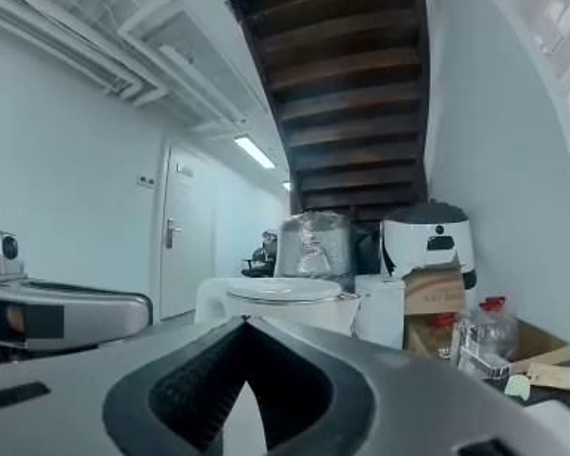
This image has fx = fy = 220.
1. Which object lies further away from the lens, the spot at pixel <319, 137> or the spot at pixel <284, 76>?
spot at pixel <319, 137>
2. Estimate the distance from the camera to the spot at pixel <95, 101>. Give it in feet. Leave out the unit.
4.6
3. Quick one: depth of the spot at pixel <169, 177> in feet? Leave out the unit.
7.7
